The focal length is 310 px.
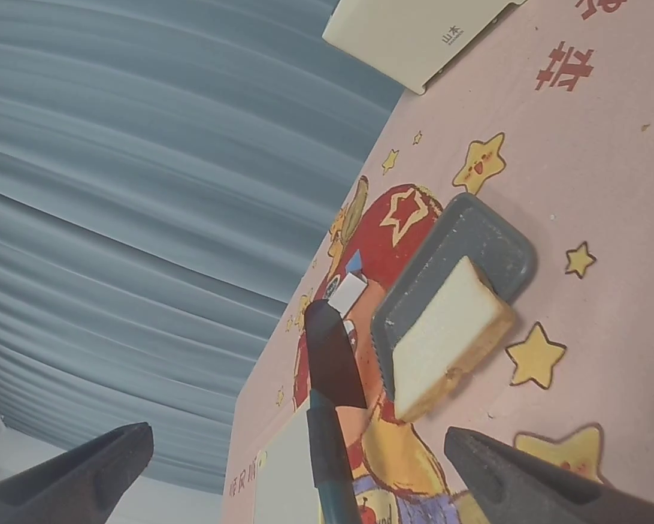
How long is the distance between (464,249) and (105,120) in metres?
1.133

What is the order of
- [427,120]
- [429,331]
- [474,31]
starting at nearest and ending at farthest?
1. [429,331]
2. [474,31]
3. [427,120]

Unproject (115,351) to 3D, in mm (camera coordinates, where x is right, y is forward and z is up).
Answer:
(-1154, 1444, -487)

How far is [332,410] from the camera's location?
237 millimetres

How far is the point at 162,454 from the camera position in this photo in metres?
2.242

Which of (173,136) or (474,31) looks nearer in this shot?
(474,31)

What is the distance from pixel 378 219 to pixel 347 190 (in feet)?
2.224

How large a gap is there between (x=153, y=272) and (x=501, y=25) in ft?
4.283

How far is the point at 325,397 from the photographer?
0.821 feet

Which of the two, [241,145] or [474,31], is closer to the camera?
[474,31]

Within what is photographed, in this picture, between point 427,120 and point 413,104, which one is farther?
point 413,104

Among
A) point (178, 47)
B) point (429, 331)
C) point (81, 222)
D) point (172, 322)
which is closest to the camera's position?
point (429, 331)

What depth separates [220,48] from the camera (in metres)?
0.782

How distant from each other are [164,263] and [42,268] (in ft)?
2.225

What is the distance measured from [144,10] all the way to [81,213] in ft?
2.517

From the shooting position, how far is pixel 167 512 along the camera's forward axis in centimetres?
254.9

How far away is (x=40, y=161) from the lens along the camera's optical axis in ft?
2.824

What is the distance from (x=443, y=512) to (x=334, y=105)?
98.6 centimetres

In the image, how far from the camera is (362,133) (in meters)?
0.963

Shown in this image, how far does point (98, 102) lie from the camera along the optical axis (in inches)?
31.70

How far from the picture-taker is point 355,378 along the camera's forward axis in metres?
0.302

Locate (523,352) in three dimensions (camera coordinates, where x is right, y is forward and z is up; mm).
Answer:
(112, 158, -50)

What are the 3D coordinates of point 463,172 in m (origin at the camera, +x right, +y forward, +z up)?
(0.124, 0.267, 0.081)
